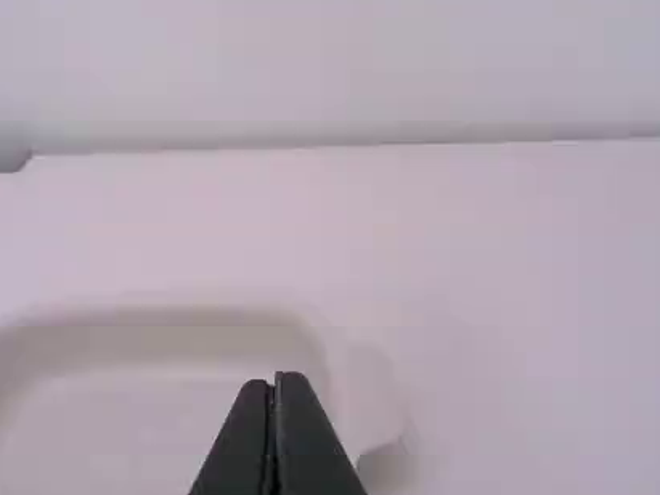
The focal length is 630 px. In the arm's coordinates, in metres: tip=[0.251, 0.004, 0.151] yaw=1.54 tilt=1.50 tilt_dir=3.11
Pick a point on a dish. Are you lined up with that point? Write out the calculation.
Dish: pixel (126, 420)
Spot straight below the gripper: below the picture
Error right in the picture: about -0.079 m
Error up in the picture: about 0.154 m
Picture right, in the arm's axes = (cos(yaw), sin(yaw)) = (cos(1.54), sin(1.54)) = (0.031, 1.000)
Picture up, in the arm's axes = (-sin(yaw), cos(yaw)) = (-1.000, 0.031)
Move = error right * picture right + error up * picture up = -0.079 * (0.031, 1.000) + 0.154 * (-1.000, 0.031) = (-0.156, -0.074) m
New position = tip + move = (0.251, 0.004) + (-0.156, -0.074) = (0.095, -0.070) m
Distance to move = sqrt((-0.156)^2 + (-0.074)^2) = 0.173 m
Lined up (within 0.02 m)? 0.173 >= 0.02, so no
